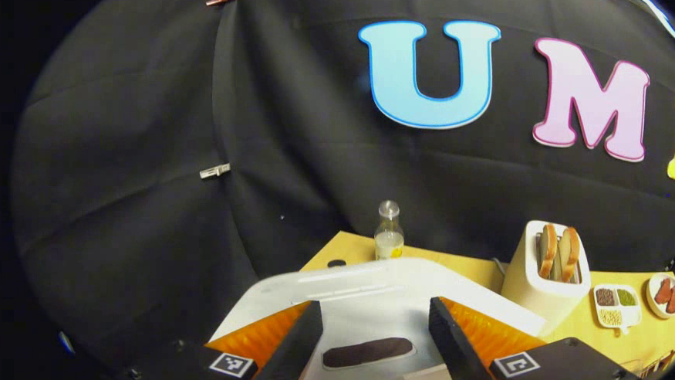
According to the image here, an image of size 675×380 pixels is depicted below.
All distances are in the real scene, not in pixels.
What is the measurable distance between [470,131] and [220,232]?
839 millimetres

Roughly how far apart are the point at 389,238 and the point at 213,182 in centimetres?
60.8

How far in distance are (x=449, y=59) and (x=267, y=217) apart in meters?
0.766

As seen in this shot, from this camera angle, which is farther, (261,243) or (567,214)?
(261,243)

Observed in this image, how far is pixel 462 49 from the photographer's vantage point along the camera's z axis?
402 millimetres

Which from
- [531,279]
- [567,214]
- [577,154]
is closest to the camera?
[531,279]

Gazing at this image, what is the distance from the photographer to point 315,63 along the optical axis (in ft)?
1.837

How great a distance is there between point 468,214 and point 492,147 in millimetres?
199

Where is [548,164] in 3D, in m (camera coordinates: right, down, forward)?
(0.472, -0.071, 0.404)

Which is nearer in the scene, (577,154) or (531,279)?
(531,279)

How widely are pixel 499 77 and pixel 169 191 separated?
93.1 cm

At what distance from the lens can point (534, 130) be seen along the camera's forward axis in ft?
1.301

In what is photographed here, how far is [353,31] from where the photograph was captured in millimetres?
483

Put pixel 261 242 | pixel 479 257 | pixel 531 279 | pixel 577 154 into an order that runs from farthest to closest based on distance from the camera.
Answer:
pixel 261 242 > pixel 479 257 > pixel 577 154 > pixel 531 279

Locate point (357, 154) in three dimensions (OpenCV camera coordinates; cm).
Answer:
(4.9, -10.1, 61.4)

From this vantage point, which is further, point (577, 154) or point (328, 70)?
point (328, 70)

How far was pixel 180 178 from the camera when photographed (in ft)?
2.163

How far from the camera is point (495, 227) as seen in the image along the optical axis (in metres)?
0.527

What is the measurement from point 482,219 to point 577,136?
1.128ft

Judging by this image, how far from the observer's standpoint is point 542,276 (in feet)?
0.848

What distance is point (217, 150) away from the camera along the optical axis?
29.52 inches

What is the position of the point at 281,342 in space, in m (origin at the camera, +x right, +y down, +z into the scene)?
(-0.029, 0.081, 0.095)

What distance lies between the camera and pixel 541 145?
1.310 feet
